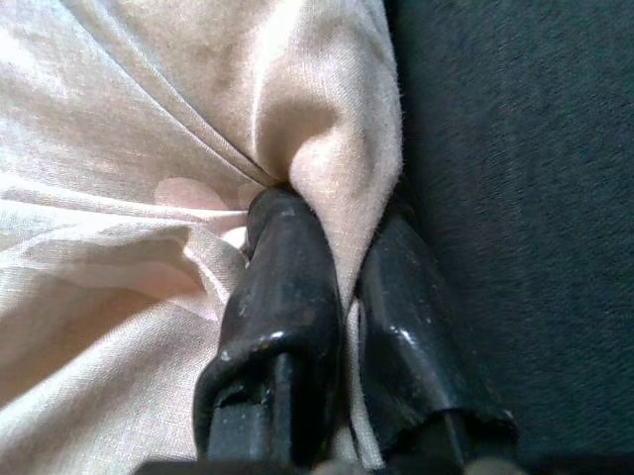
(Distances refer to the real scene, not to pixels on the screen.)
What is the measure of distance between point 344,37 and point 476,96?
82 millimetres

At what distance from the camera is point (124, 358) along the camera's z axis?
7.9 centimetres

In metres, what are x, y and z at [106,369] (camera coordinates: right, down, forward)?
(-0.041, 0.027, 0.077)

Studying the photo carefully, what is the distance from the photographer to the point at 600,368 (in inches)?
4.31

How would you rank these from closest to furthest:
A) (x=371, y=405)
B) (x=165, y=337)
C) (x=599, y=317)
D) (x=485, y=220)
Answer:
(x=371, y=405), (x=165, y=337), (x=599, y=317), (x=485, y=220)

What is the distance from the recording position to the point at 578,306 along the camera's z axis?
4.52 inches

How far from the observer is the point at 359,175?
66mm

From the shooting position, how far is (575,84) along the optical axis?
0.115 metres

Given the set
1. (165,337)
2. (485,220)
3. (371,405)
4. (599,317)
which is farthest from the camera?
(485,220)

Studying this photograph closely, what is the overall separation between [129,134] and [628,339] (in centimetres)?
13.4

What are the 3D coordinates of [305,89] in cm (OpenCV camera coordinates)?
(-0.2, -2.5, 6.9)

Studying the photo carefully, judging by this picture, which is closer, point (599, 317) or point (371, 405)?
point (371, 405)

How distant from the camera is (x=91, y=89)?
8.7 centimetres

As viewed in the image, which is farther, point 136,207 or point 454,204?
point 454,204

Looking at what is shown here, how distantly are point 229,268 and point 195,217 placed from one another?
14mm

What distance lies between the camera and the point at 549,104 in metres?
0.121

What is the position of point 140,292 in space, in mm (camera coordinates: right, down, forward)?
(-37, 13, 84)

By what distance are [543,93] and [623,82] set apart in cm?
2.1

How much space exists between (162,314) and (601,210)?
0.117 metres

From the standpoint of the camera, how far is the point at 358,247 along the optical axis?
0.063 m

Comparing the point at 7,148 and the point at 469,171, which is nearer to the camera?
the point at 7,148

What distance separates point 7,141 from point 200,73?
4.8 cm

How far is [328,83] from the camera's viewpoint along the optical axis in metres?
0.069
